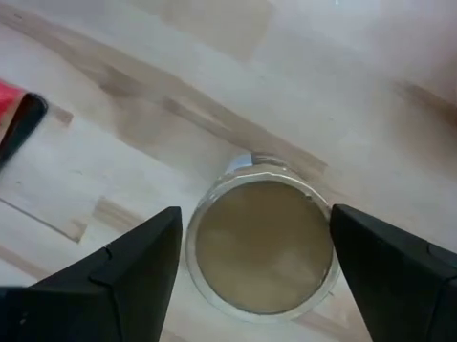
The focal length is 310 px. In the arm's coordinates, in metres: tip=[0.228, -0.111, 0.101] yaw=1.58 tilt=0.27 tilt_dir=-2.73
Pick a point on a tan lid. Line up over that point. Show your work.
Tan lid: at (262, 245)
Spot straight below the gripper: (265, 219)
Gap right in the picture ≈ 0.000 m
Gap up in the picture ≈ -0.010 m
Picture right, in the arm's axes = (cos(yaw), sin(yaw)) = (cos(1.58), sin(1.58)) = (-0.009, 1.000)
Picture up, in the arm's axes = (-sin(yaw), cos(yaw)) = (-1.000, -0.009)
Move = gap right × picture right + gap up × picture up = 0.000 × (-0.009, 1.000) + (-0.010) × (-1.000, -0.009) = (0.010, 0.000) m
New position = tip + move = (0.228, -0.111) + (0.010, 0.000) = (0.238, -0.111) m
Length of the move = √(0.010² + 0.000²) = 0.010 m
Lined up already (within 0.02 m)? 0.010 < 0.02, so yes
